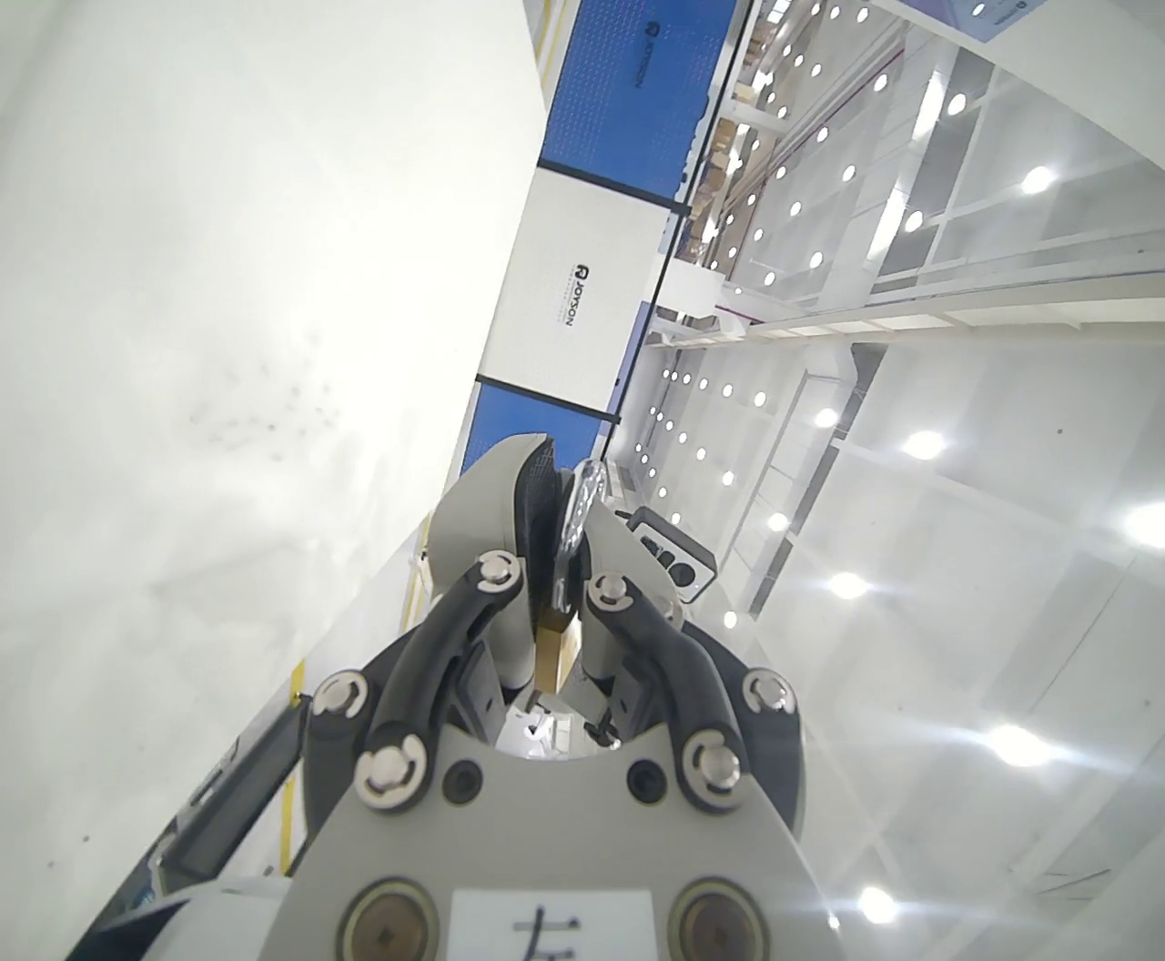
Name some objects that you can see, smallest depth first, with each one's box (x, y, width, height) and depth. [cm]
1. white partition panel: [0, 0, 544, 961]; 17.3 cm
2. blue partition panel: [542, 0, 193, 198]; 230.8 cm
3. white partition panel: [481, 168, 187, 242]; 259.9 cm
4. blue partition panel: [461, 384, 142, 89]; 296.2 cm
5. white partition panel: [643, 254, 82, 64]; 881.2 cm

